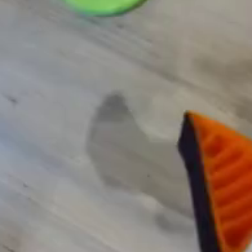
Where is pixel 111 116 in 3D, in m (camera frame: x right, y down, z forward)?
(-0.012, -0.007, 0.389)

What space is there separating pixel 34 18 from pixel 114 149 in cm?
13.0

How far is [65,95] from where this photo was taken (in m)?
0.395

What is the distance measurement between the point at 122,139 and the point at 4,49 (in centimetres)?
12.8

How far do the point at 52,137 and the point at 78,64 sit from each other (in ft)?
0.218

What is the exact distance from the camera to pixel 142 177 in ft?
1.277

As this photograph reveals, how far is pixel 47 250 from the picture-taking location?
0.410m

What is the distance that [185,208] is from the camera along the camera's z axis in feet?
1.264

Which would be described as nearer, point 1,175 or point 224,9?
point 224,9

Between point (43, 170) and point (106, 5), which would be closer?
point (106, 5)

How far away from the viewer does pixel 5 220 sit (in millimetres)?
415

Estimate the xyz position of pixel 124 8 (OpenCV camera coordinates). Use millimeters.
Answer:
(-1, -90, 364)

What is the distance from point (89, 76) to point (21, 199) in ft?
0.408

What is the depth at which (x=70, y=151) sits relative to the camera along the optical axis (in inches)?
15.69

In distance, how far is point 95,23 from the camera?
0.385 meters

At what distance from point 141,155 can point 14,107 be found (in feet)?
0.382

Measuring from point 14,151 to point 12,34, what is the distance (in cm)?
10.3

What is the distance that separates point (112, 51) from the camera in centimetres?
38.4

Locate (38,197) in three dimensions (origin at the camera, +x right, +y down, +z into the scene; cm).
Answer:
(-7.7, 6.2, 40.7)

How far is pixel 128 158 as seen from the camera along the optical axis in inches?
15.35
